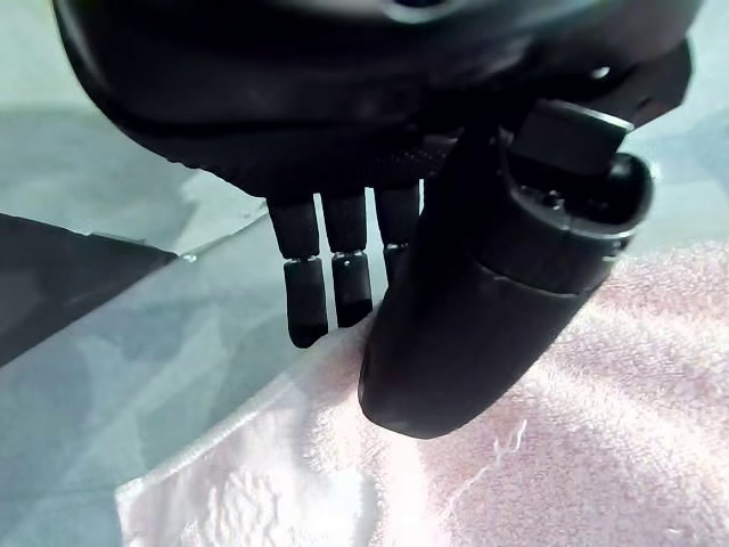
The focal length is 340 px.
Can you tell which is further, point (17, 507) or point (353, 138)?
point (17, 507)

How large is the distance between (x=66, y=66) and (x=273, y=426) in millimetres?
139

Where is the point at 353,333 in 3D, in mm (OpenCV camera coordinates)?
(-9, 16, 115)

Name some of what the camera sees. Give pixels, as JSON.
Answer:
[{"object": "cloth", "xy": [548, 457]}]

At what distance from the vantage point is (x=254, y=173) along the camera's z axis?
0.076 metres

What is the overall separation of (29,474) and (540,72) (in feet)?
1.766

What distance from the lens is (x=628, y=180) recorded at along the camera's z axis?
5.4cm

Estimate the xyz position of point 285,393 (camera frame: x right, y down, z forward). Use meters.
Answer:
(-0.035, 0.039, 0.124)

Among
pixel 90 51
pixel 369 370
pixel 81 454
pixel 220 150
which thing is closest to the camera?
pixel 90 51

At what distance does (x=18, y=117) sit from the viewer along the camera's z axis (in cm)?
11.6

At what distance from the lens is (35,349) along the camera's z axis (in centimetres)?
36.5

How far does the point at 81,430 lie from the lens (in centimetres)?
32.9

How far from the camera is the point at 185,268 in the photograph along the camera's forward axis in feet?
1.014

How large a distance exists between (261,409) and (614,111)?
0.429 ft

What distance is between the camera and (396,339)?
76mm

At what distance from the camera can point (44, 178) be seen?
14.7 cm

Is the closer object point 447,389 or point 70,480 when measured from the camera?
point 447,389

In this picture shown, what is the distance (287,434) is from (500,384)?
0.087 meters
